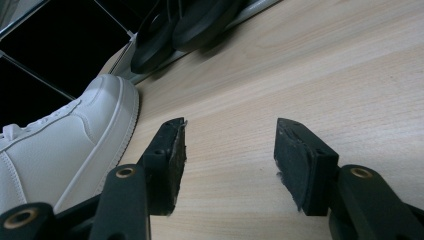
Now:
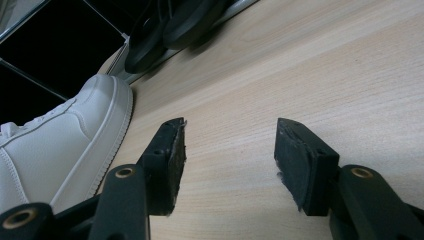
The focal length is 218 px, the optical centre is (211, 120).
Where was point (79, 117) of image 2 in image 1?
[84, 120]
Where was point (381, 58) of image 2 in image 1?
[422, 77]
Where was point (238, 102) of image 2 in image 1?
[255, 113]
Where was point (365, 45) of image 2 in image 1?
[402, 61]
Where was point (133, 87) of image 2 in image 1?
[139, 88]
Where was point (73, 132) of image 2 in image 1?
[77, 135]
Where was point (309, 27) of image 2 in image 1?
[334, 36]
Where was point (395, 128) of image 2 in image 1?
out of view
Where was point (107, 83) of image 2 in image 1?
[113, 84]
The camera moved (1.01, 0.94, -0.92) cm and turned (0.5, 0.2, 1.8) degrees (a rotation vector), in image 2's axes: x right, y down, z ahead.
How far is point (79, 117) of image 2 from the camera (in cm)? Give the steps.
In image 1: (84, 120)
Lens distortion: small
Without the rotation = (84, 120) rotated by (-0.5, -0.2, -1.8) degrees = (83, 126)
Disparity in y = 126 − 117 = 9 px, too small to triangulate
Depth by eye ≈ 24.7 cm
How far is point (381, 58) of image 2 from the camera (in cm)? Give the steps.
In image 1: (422, 77)
Lens distortion: small
Without the rotation = (422, 77) rotated by (-0.5, -0.2, -1.8) degrees = (419, 73)
Disparity in x = 419 − 381 = 38 px
Pixels from centre = 419 − 211 = 208 px
Depth = (focal length × move right − pixels from centre × move ahead) / disparity = (218 × 1.01 − 208 × (-0.92)) / 38 = (220.18 − (-191.36)) / 38 = 411.54 / 38 = 10.8 cm
